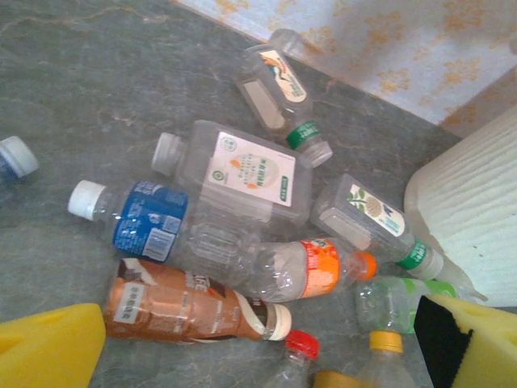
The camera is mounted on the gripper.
The correct sideways move for the gripper to avoid the red cap near 300,341 is to the left.
Toward the red cap near 300,341, the white label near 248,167 must move in the image in this vertical direction: down.
In the image, the sideways direction away from the white label for the gripper is right.
